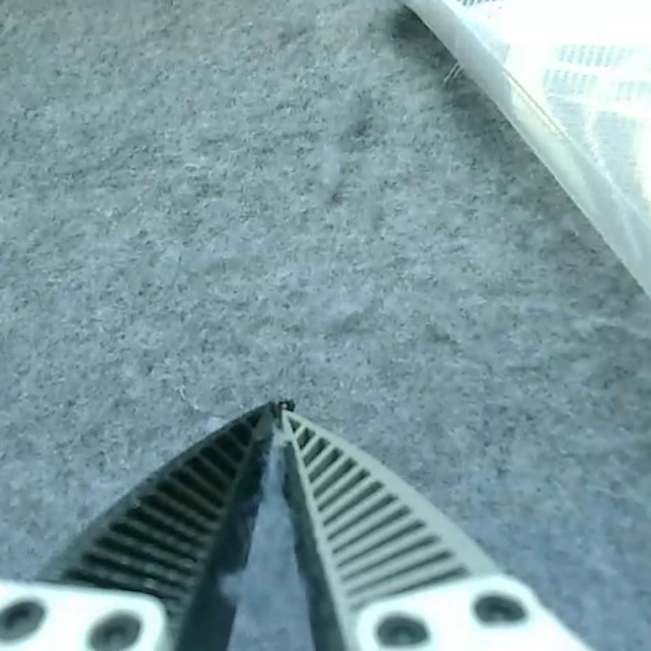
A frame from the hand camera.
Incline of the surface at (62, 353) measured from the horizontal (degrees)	0°
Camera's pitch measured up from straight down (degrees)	24°
